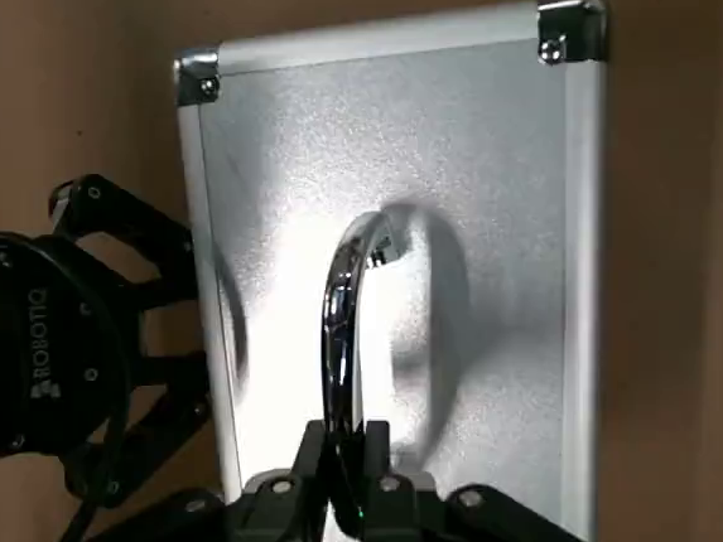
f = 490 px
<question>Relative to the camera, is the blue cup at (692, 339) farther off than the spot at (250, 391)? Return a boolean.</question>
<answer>I don't see a blue cup.</answer>
<question>How far into the scene is the spot at (714, 14), counting from the camera?</question>
<answer>Looks like 265 mm.</answer>
<question>Identify whichever of the spot at (708, 188) and the spot at (101, 165) lies farther from the camera.</question>
<answer>My answer is the spot at (101, 165).</answer>
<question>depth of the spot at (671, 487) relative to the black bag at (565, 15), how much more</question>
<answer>I don't see the black bag anywhere in the frame.</answer>
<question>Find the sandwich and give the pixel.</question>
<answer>I can't find the sandwich in this picture.</answer>
<question>Let me check the distance from the chrome handle at (347, 303) to the spot at (120, 122).</question>
<answer>roughly 320 mm</answer>
